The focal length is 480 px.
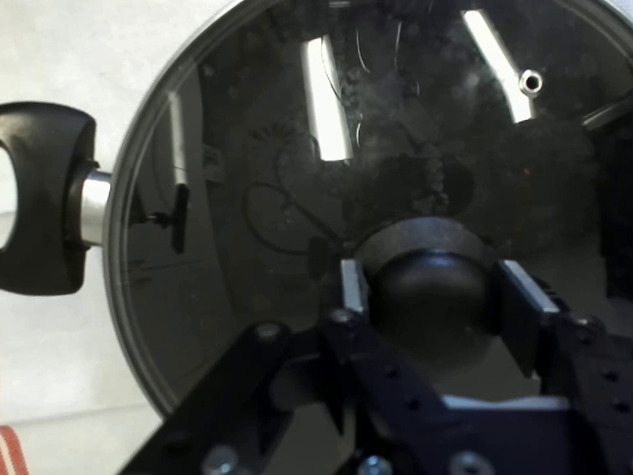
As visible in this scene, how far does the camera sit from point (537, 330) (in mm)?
130

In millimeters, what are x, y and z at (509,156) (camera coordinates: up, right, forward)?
(32, 76, 189)

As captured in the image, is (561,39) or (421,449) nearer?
(421,449)

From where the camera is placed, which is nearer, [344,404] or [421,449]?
[421,449]

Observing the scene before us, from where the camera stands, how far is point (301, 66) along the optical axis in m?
0.18

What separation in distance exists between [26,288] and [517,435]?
221mm

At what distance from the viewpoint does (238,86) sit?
0.19 meters

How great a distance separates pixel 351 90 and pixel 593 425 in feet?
0.46

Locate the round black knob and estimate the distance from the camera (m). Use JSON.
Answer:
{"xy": [432, 303], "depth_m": 0.154}

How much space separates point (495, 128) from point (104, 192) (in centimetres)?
16.9

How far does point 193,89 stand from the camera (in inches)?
7.57

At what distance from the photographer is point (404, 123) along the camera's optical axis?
0.612 ft

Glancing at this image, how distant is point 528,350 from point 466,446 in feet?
0.24

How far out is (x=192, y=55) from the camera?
0.19 m

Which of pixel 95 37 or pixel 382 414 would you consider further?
pixel 95 37

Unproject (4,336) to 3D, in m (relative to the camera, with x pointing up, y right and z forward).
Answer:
(-0.071, -0.223, 0.356)

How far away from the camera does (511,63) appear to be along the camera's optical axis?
0.593ft

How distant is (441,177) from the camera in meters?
0.19
